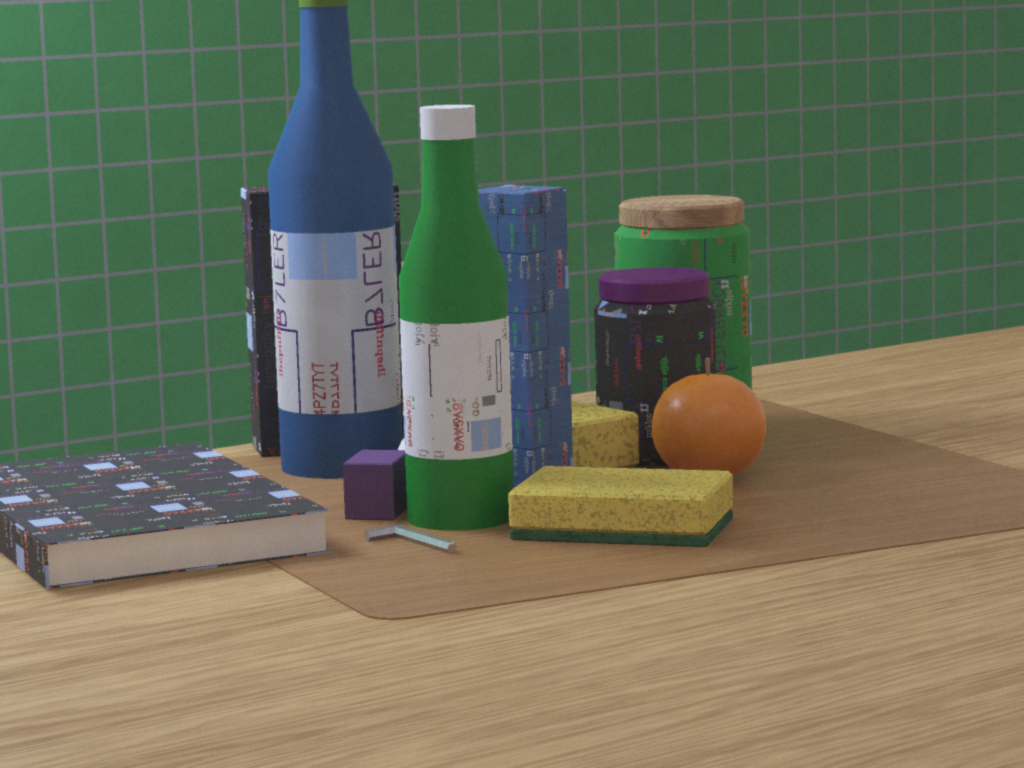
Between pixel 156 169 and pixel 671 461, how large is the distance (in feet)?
2.209

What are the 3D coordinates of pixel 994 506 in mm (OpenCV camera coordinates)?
(270, 68, 1480)

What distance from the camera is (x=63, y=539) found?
1.358m

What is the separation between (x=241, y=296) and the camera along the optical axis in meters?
2.137

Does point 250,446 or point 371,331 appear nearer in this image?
point 371,331

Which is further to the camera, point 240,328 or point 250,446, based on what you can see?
point 240,328

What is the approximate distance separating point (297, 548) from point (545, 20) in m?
0.970

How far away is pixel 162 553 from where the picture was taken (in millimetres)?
1378

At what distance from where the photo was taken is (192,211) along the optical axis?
6.897ft

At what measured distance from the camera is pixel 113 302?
2.071 metres

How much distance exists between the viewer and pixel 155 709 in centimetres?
113.5

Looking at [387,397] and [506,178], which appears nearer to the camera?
[387,397]

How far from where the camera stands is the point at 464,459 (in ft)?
4.766

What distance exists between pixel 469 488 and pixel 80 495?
216 mm

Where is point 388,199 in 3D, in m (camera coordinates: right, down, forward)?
(-0.075, -0.112, 1.608)

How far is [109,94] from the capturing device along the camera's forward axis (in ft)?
6.719

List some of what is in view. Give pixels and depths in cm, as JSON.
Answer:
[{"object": "jar", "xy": [650, 340], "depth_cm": 160.2}, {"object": "sponge", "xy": [621, 506], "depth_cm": 141.0}]

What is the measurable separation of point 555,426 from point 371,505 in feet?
0.388
